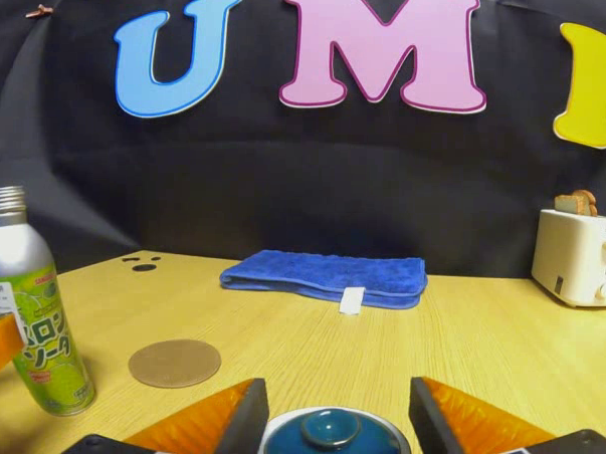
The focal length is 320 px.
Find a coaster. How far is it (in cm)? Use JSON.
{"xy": [176, 364], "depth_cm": 26.8}
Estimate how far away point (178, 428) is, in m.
0.088
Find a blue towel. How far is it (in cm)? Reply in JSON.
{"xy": [315, 275], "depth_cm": 58.2}
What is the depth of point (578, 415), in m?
0.181
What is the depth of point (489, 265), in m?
0.638
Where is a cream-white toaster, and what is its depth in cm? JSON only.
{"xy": [582, 243], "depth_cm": 41.4}
